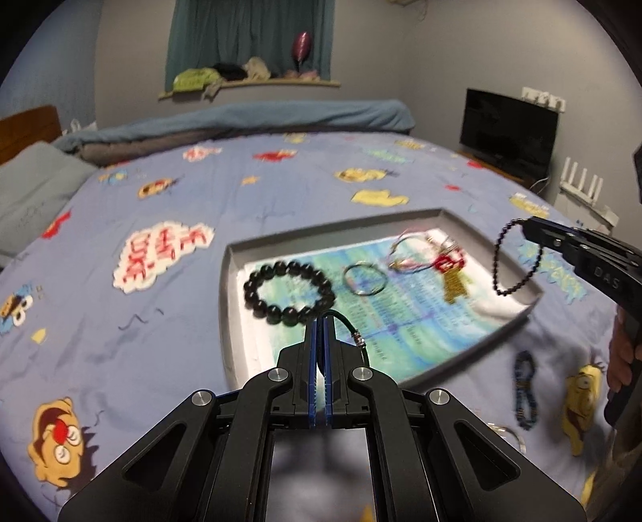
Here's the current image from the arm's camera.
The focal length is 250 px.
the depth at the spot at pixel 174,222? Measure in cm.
34.7cm
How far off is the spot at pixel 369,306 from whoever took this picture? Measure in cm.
22.6cm
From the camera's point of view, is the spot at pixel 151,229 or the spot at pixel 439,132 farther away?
the spot at pixel 439,132
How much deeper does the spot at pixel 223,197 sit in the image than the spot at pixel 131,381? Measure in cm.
28.0cm
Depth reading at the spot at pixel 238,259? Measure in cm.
26.0cm
